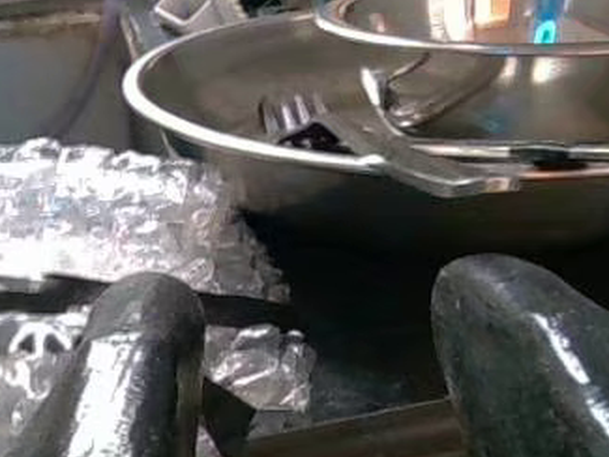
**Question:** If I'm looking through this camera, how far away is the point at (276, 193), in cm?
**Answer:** Around 18 cm.

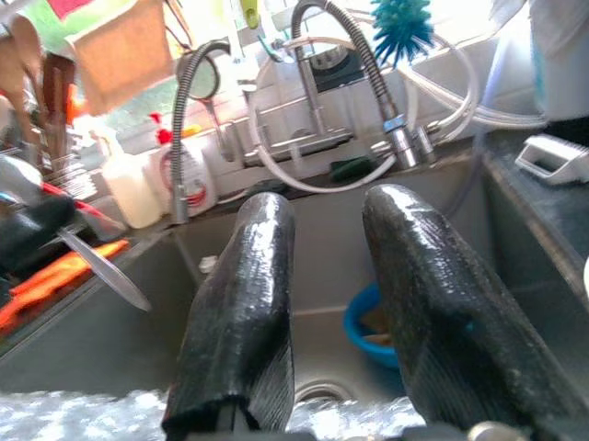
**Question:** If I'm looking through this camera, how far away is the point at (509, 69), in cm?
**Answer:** Around 45 cm.

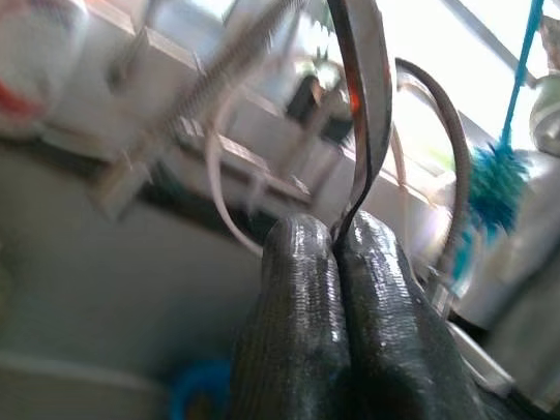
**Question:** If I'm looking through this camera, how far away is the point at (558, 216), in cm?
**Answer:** Around 46 cm.

